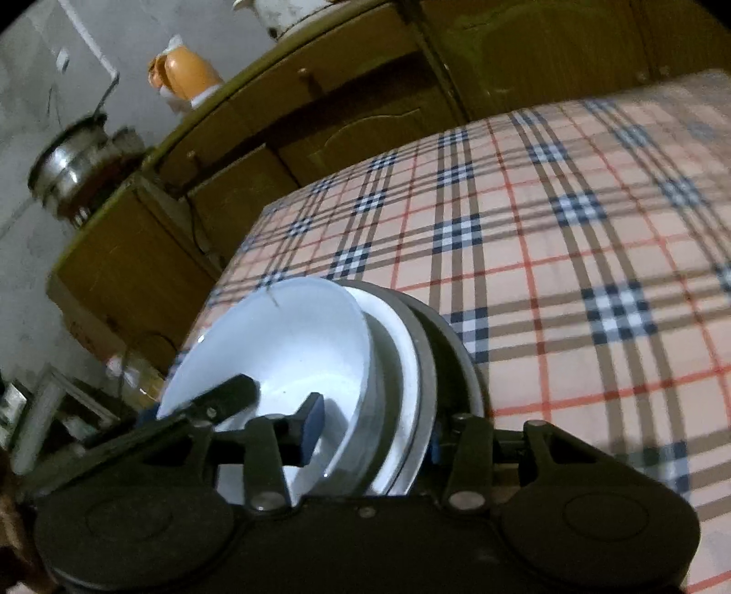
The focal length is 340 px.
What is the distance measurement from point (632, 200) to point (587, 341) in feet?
0.446

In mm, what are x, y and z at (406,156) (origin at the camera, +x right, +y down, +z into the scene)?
(51, -212, 402)

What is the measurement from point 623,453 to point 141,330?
45.44 inches

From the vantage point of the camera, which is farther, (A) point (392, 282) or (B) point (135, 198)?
(B) point (135, 198)

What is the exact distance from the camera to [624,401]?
0.124 metres

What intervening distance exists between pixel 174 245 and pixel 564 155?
955 millimetres

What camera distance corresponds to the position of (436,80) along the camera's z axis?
46.6cm

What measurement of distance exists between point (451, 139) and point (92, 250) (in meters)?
0.962

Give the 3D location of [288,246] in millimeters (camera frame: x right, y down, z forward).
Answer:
(-93, -89, 391)

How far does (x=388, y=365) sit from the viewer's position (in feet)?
0.410

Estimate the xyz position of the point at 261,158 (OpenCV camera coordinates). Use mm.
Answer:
(-228, -350, 650)

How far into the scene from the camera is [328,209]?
1.332ft

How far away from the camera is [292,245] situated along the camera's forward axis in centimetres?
38.6

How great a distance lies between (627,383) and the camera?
128 millimetres

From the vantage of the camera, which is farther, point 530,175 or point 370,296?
point 530,175

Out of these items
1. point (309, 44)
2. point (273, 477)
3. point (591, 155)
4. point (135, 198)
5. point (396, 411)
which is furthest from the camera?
point (135, 198)

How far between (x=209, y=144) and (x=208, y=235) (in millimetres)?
309

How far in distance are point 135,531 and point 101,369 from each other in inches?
77.71

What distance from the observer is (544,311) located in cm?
17.9

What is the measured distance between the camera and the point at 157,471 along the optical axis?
5.8 cm

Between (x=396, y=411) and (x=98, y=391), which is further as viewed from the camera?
(x=98, y=391)

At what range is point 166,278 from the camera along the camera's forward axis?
88.6cm

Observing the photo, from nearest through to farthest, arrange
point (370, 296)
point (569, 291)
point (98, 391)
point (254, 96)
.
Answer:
point (370, 296)
point (569, 291)
point (254, 96)
point (98, 391)
